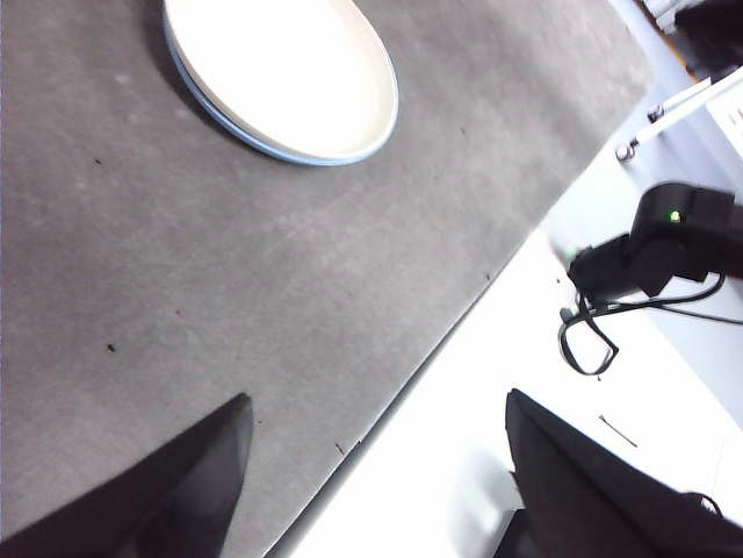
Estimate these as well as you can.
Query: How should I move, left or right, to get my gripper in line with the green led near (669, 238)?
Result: Right.
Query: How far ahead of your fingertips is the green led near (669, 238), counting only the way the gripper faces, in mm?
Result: 328 mm.
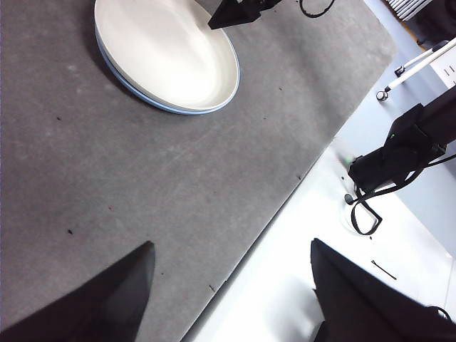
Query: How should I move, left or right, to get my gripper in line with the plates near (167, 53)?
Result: Left.
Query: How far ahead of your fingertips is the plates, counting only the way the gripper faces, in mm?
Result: 372 mm.
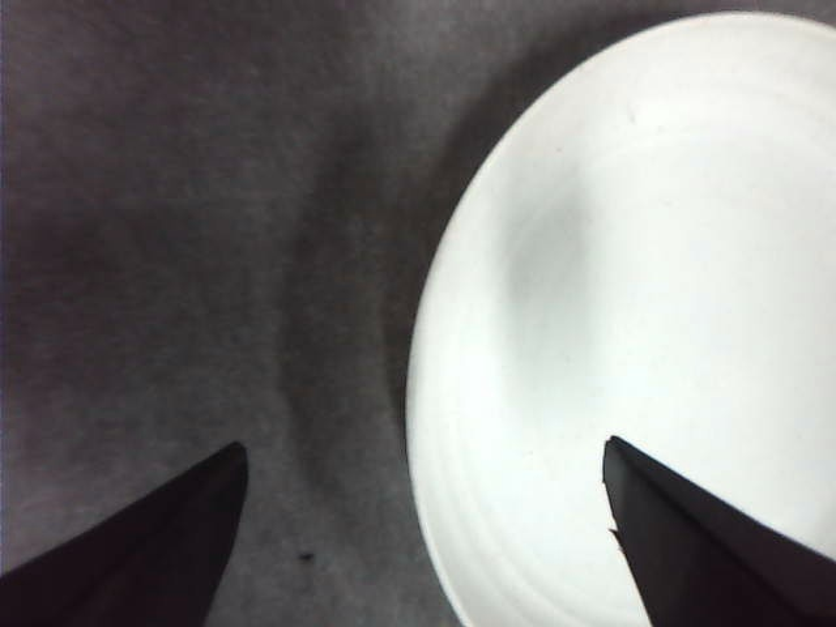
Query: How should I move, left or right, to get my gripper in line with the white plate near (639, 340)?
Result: Right.
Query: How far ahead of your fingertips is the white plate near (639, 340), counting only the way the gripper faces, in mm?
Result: 61 mm.
